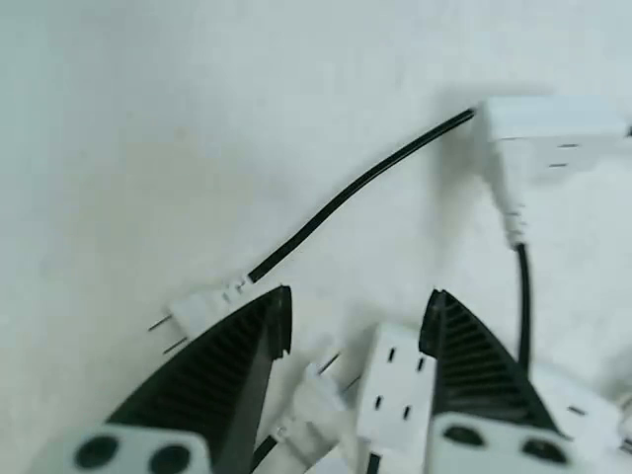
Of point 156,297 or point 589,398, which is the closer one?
point 589,398

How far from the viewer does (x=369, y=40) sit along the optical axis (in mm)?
205

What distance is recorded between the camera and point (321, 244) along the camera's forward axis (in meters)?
0.214

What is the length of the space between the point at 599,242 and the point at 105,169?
23.5cm

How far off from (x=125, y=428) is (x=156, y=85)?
186 millimetres

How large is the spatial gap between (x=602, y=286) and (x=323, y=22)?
6.74 inches

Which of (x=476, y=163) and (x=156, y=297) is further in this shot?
(x=156, y=297)

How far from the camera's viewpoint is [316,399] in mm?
218

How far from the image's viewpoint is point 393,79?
204 mm

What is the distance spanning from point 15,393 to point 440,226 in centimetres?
24.4

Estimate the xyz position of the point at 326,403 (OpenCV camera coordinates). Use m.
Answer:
(0.008, 0.084, 0.217)

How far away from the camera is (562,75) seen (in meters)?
0.195

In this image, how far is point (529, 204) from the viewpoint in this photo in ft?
0.650

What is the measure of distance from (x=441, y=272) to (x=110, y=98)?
0.184 meters

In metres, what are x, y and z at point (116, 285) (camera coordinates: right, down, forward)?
(-0.101, 0.029, 0.233)

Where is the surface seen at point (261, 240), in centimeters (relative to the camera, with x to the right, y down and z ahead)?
(-2.4, 0.5, 21.8)

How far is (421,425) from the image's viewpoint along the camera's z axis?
21.0 centimetres

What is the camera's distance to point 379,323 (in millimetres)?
211

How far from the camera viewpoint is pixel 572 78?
0.637ft

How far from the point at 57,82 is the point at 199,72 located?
0.255 feet
